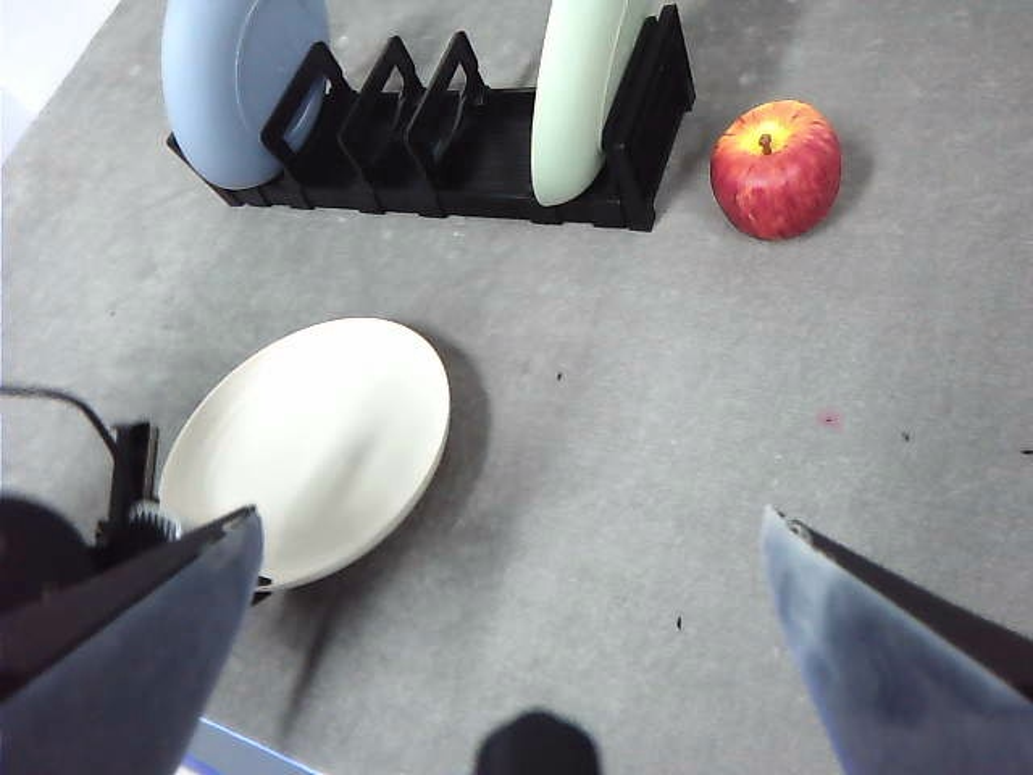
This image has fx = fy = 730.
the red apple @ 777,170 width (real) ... 2.8 inches
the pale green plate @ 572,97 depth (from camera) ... 14.7 inches
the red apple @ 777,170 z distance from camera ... 15.7 inches
